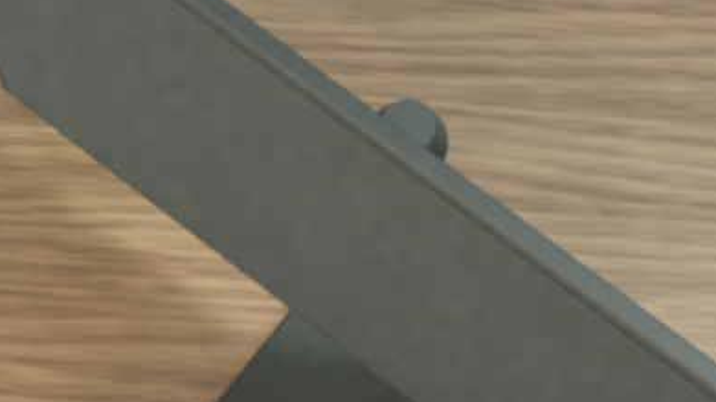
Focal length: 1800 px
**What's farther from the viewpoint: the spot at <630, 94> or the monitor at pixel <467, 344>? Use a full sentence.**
Ranking the spot at <630, 94> and the monitor at pixel <467, 344> by depth, the farther comes out as the spot at <630, 94>.

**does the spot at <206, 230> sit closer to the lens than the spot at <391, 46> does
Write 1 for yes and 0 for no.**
1

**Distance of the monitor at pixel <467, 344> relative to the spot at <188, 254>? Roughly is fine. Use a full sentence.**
A string stretched from the spot at <188, 254> to the monitor at pixel <467, 344> would measure 347 millimeters.

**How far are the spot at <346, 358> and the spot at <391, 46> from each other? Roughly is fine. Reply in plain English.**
Straight-line distance, the spot at <346, 358> to the spot at <391, 46>: 204 millimeters.

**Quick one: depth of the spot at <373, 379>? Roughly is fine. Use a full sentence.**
The camera sees the spot at <373, 379> at a depth of 1057 millimeters.

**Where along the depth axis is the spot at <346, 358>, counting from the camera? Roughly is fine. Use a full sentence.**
The scene depth at the spot at <346, 358> is 1060 millimeters.

